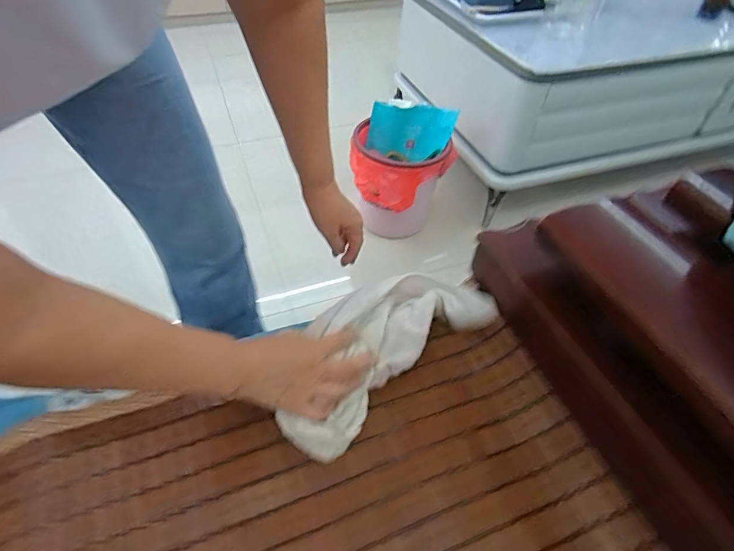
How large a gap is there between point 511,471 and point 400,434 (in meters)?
0.123

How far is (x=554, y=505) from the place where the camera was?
45.3 cm

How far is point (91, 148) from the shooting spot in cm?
53.5

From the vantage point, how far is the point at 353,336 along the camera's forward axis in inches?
20.27

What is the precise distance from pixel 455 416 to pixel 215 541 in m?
0.278

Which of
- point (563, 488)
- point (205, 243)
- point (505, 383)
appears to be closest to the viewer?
point (563, 488)

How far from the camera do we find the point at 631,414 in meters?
0.418

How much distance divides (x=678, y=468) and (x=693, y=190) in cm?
38.8

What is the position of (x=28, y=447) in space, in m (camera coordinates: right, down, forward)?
(-0.366, 0.185, 0.451)

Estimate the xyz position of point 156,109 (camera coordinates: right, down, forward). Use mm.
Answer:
(-266, -210, 513)

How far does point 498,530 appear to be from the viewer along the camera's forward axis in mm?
440

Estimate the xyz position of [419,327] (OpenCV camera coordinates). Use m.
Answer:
(0.065, 0.065, 0.548)

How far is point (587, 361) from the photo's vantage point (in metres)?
0.450

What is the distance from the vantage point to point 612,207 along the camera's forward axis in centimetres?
57.0

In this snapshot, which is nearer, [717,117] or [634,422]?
[634,422]

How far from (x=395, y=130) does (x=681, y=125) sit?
3.607ft

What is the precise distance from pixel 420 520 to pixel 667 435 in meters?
0.238

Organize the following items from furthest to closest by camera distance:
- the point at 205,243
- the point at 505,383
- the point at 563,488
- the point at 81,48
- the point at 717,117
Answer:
the point at 717,117 > the point at 205,243 > the point at 505,383 > the point at 563,488 > the point at 81,48

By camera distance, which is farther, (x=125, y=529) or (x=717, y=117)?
(x=717, y=117)

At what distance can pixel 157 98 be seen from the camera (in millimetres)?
509

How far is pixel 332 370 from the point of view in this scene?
0.479 m

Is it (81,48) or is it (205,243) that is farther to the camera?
(205,243)

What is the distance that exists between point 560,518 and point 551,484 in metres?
0.031
